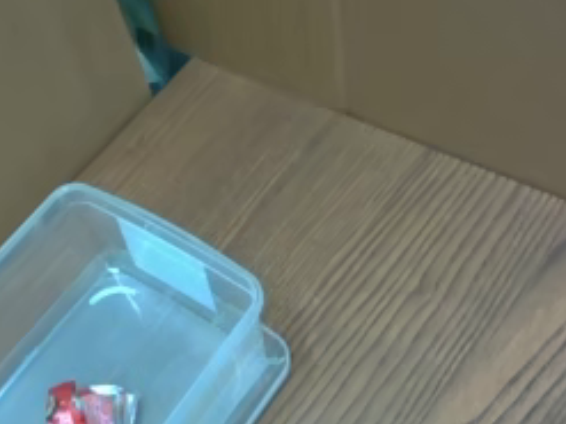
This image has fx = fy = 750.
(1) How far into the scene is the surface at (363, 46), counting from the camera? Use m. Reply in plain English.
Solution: From the viewpoint of this photo, the surface at (363, 46) is 0.580 metres away.
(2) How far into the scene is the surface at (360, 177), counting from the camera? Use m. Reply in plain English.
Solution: From the viewpoint of this photo, the surface at (360, 177) is 0.616 metres away.
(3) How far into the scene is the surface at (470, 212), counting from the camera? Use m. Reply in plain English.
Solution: From the viewpoint of this photo, the surface at (470, 212) is 0.582 metres away.
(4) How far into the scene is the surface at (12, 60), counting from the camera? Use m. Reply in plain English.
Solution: From the viewpoint of this photo, the surface at (12, 60) is 0.568 metres away.
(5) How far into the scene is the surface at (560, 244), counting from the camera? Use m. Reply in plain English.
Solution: From the viewpoint of this photo, the surface at (560, 244) is 0.556 metres away.
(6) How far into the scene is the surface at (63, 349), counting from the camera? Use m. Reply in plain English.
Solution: From the viewpoint of this photo, the surface at (63, 349) is 0.556 metres away.
